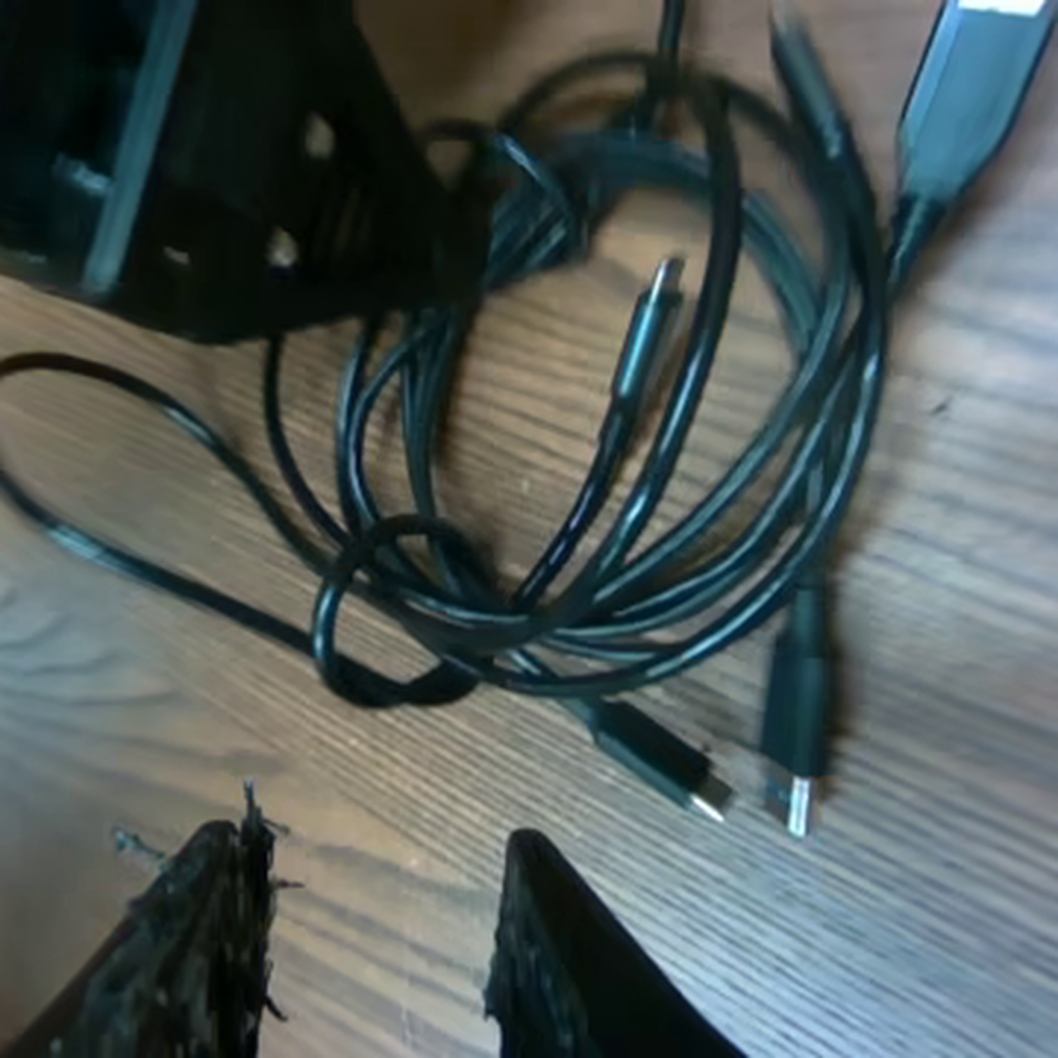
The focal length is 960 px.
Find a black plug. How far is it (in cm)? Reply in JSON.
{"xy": [800, 689], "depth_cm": 18.8}
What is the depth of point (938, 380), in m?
0.180
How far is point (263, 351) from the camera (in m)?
0.283
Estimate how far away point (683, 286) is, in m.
0.209
